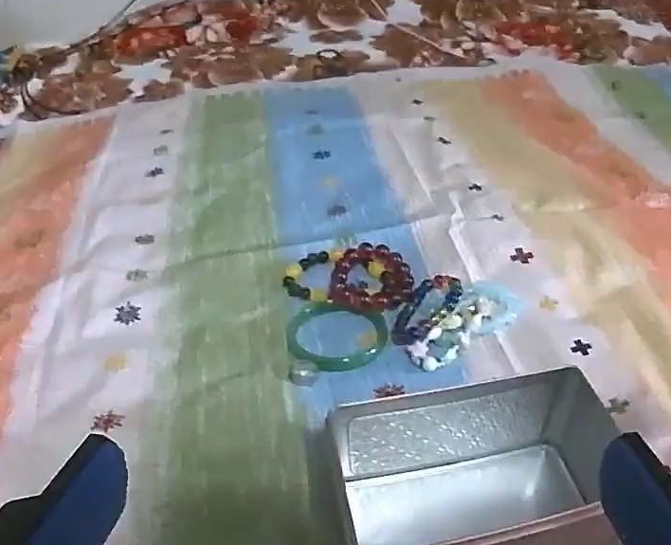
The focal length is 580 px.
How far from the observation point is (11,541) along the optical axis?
0.072 m

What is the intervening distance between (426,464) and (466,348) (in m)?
0.112

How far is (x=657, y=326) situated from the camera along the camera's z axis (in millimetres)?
406

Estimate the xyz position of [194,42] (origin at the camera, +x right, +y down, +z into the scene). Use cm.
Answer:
(-25.6, -41.4, 97.3)

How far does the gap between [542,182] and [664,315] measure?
0.210 m

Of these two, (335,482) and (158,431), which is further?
(158,431)

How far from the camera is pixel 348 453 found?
30.4 centimetres

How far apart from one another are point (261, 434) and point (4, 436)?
18.7 centimetres

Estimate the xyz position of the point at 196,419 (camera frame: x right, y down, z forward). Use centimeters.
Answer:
(-9.1, 9.5, 36.5)

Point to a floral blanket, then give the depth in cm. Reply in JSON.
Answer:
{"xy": [449, 25], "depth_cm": 95.6}

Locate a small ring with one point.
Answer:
[302, 375]

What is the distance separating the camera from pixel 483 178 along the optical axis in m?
0.587

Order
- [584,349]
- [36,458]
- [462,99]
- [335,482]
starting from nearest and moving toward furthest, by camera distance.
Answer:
[335,482] → [36,458] → [584,349] → [462,99]

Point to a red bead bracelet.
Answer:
[375,276]

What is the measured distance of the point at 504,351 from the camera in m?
0.402

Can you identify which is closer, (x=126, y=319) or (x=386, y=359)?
(x=386, y=359)

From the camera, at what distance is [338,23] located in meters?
0.986

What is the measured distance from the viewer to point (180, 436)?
35.1cm

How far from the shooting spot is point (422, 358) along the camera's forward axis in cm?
40.0

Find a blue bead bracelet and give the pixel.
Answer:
(430,309)

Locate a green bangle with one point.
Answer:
(337, 339)

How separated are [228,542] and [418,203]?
0.371m
